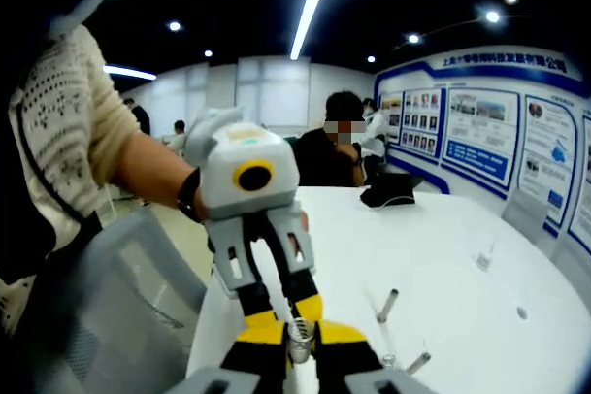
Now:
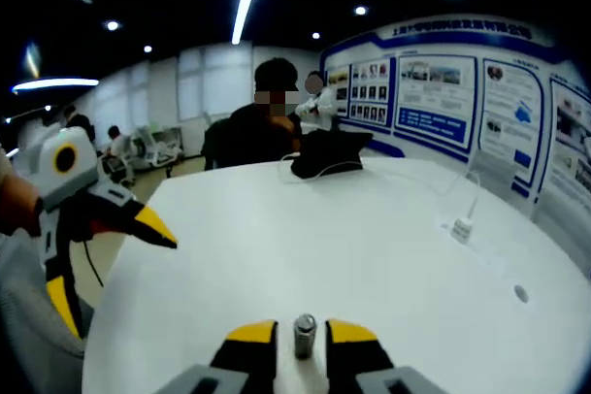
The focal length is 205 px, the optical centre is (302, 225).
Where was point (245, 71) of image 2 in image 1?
[302, 87]
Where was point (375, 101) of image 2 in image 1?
[425, 131]
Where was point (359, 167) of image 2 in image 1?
[412, 201]
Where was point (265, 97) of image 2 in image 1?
[333, 126]
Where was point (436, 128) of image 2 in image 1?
[480, 163]
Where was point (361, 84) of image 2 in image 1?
[413, 113]
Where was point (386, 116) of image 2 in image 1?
[435, 147]
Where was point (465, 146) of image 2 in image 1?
[505, 183]
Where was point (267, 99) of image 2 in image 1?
[335, 128]
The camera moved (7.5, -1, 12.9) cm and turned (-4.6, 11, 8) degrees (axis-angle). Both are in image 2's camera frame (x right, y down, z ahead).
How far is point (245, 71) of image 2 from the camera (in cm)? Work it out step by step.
Same point in image 1: (302, 87)
Lens distortion: too large to triangulate
Estimated depth ≈ 323.7 cm
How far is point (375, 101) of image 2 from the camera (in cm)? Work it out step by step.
Same point in image 1: (425, 131)
Lens distortion: too large to triangulate
Estimated depth ≈ 252.6 cm
